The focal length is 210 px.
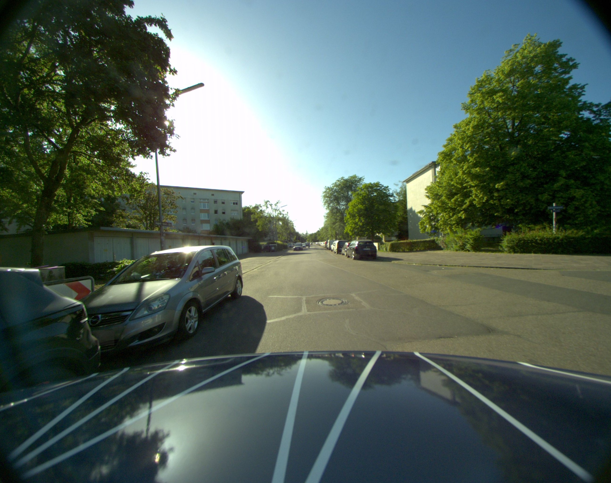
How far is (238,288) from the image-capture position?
6333 mm

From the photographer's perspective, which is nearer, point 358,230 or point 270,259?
point 270,259

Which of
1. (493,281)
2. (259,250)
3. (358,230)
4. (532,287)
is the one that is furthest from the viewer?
(259,250)

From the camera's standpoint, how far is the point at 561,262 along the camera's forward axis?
10.7 metres

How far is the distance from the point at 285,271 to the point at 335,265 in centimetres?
366

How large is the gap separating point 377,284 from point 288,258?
15.8 m

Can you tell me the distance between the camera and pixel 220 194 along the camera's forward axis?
56.3m

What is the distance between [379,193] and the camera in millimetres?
35428

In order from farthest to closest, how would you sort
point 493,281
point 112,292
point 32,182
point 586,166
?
point 586,166, point 32,182, point 493,281, point 112,292

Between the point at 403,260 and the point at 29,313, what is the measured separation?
1568cm

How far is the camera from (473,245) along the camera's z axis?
666 inches

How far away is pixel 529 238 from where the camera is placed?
46.4ft

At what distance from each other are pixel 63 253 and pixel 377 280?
1606cm

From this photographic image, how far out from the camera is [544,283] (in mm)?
6848

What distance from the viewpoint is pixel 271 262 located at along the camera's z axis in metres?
19.7

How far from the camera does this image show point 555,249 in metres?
13.3

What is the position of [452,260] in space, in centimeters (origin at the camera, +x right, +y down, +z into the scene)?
(898, 102, 1325)

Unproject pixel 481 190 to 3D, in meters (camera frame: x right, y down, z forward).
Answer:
(13.81, -4.22, 16.98)

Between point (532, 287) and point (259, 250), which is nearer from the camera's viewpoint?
point (532, 287)

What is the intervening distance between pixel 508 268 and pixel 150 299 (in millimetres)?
13136

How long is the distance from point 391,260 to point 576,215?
11733 millimetres

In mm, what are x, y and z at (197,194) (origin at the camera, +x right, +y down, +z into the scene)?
(-27300, -12312, 53626)
